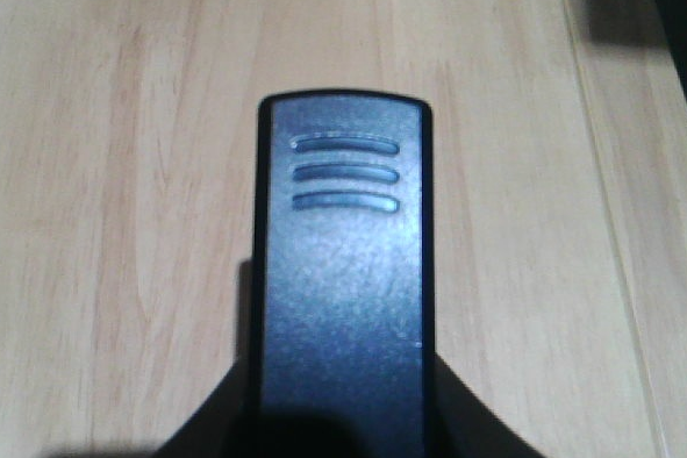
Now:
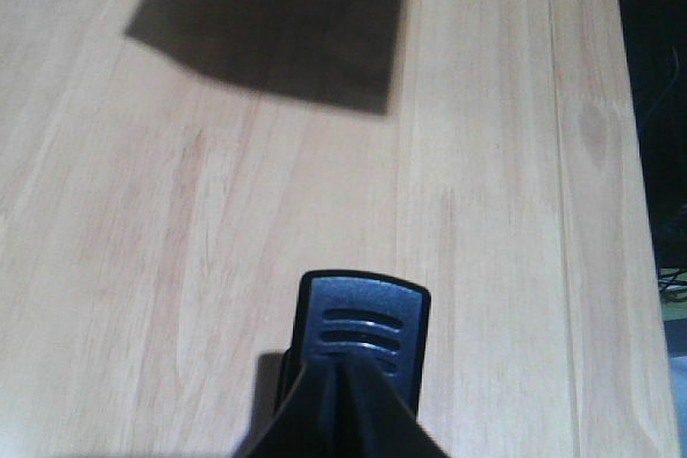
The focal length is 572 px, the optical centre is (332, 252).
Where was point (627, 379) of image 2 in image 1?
[681, 250]
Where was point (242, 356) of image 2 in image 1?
[218, 277]
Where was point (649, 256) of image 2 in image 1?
[685, 112]
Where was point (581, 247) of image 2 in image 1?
[607, 109]
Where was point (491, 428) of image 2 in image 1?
[529, 324]
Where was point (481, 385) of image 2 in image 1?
[512, 276]
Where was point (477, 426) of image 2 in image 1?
[512, 323]
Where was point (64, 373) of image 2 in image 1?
[0, 321]
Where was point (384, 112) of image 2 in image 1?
out of view
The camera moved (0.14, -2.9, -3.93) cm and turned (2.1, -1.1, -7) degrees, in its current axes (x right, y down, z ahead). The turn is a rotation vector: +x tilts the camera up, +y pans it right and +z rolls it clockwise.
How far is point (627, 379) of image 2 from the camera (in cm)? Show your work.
In image 1: (681, 250)
Lens distortion: small
Without the rotation = (681, 250) rotated by (-2.1, 1.1, 7) degrees = (693, 315)
Parallax in x = 693 - 627 = 66 px
Pixels from centre = 693 - 332 = 361 px
Depth = (focal length * move right - pixels from centre * move ahead) / parallax = (572 * 0.14 - 361 * (-3.93)) / 66 = (80.08 - (-1418.73)) / 66 = 1498.81 / 66 = 22.7 cm
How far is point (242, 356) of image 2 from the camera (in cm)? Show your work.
In image 1: (218, 277)
Lens distortion: small
Without the rotation = (218, 277) rotated by (-2.1, 1.1, 7) degrees = (226, 284)
Parallax in y = 284 - 356 = -72 px
Pixels from centre = 284 - 252 = 32 px
Depth = (focal length * move down - pixels from centre * move ahead) / parallax = (572 * (-2.9) - 32 * (-3.93)) / (-72) = (-1658.8 - (-125.76)) / (-72) = -1533.04 / (-72) = 21.3 cm
